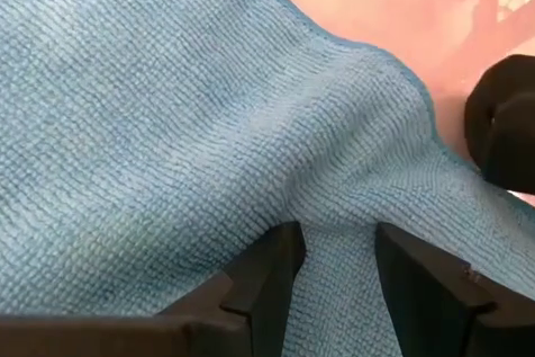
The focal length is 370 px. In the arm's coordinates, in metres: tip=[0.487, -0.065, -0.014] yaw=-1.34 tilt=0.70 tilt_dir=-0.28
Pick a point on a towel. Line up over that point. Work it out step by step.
Towel: at (336, 203)
Going straight down, the gripper lands at: (333, 245)
Offset right in the image ≈ -0.001 m
Offset up in the image ≈ 0.013 m
Image right, in the arm's axes = (cos(yaw), sin(yaw)) = (cos(-1.34), sin(-1.34)) = (0.229, -0.973)
Image up, in the arm's axes = (-sin(yaw), cos(yaw)) = (0.973, 0.229)
Move = offset right × image right + offset up × image up = -0.001 × (0.229, -0.973) + 0.013 × (0.973, 0.229) = (0.012, 0.004) m
New position = tip + move = (0.487, -0.065) + (0.012, 0.004) = (0.499, -0.061) m
Length of the move = √(0.012² + 0.004²) = 0.013 m
Lined up before moving (within 0.02 m)? 0.013 < 0.02, so yes
